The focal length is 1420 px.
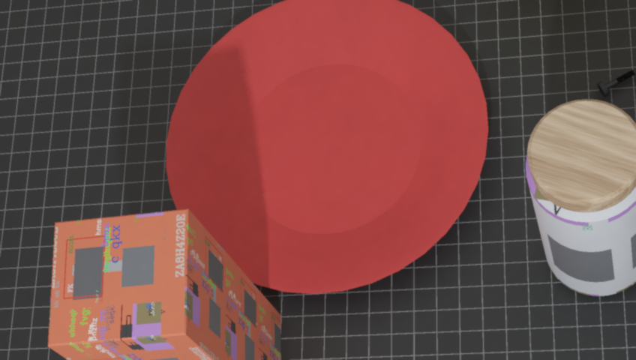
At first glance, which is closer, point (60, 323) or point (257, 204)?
point (60, 323)

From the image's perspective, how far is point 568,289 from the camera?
0.84m

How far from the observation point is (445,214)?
2.813 feet

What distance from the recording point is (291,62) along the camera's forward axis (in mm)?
936

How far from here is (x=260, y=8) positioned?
0.96 m

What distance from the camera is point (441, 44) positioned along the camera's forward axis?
90.2 centimetres

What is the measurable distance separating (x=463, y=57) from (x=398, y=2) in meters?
0.06

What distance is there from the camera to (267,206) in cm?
90.4

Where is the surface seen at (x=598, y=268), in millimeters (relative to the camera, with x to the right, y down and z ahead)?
(156, 49, 784)

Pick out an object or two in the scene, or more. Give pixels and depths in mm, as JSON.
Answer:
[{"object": "jar", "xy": [586, 194], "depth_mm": 703}, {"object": "bolt", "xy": [613, 82], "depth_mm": 879}]

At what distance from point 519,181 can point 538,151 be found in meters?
0.16

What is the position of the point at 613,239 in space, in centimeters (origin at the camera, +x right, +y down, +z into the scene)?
(15.6, 3.1, 74.6)

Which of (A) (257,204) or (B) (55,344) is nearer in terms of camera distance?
(B) (55,344)

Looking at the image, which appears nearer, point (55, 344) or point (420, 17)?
point (55, 344)

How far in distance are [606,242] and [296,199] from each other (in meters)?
0.23

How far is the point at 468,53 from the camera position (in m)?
0.92

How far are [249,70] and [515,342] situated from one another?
253mm

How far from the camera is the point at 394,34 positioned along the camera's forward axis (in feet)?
3.01
